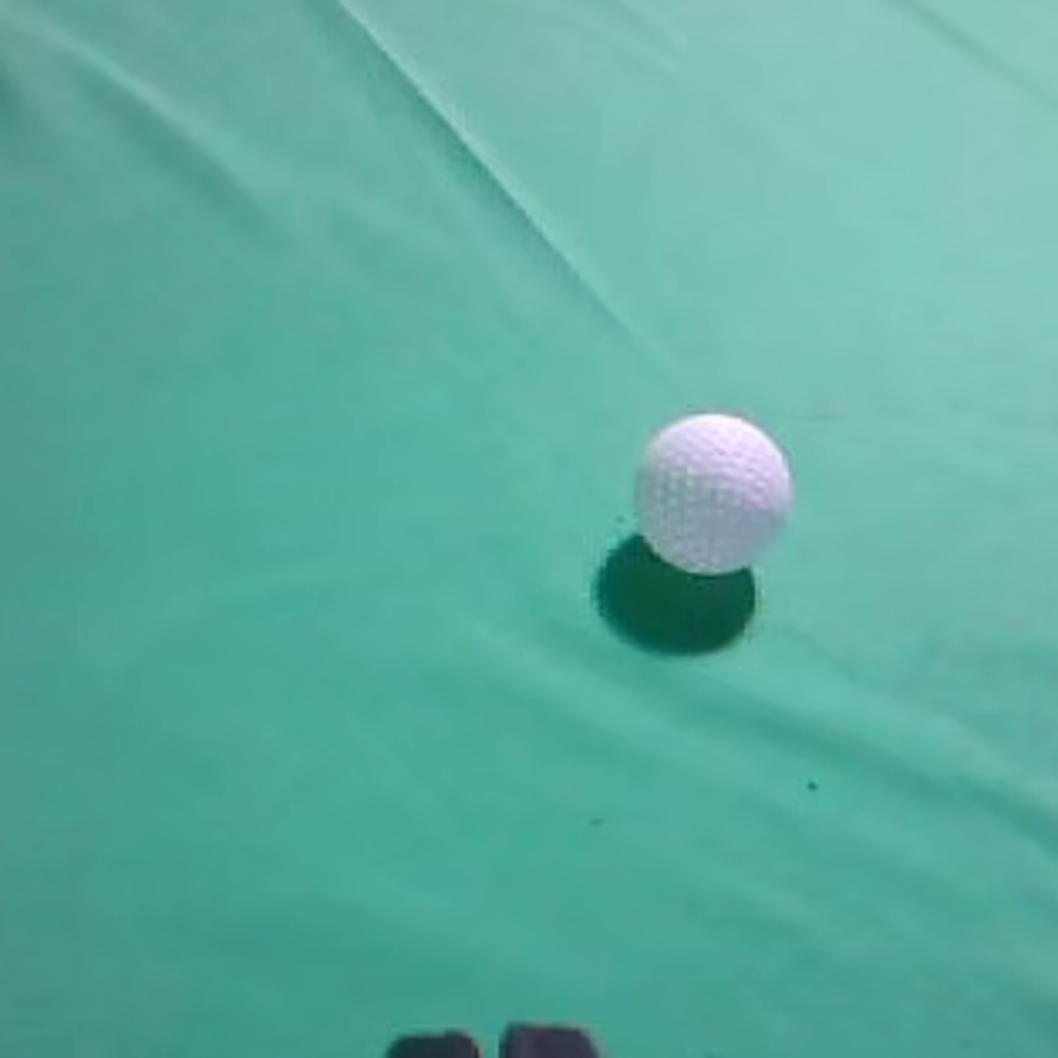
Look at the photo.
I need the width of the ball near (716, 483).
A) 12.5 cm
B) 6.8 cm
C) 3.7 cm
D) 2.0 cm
C)
